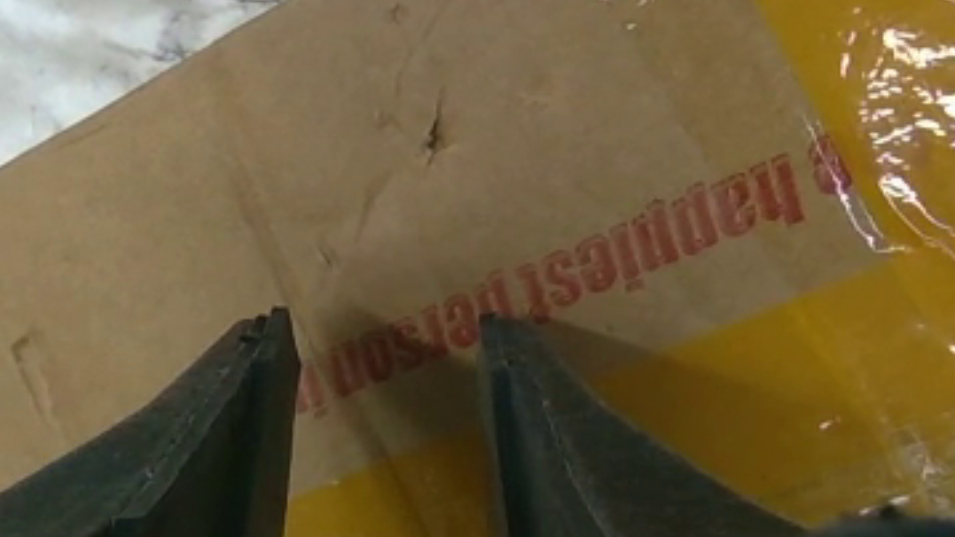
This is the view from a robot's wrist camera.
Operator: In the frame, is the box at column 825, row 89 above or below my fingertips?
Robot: Above.
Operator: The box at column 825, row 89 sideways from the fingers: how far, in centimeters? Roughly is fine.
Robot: Right 6 centimeters.
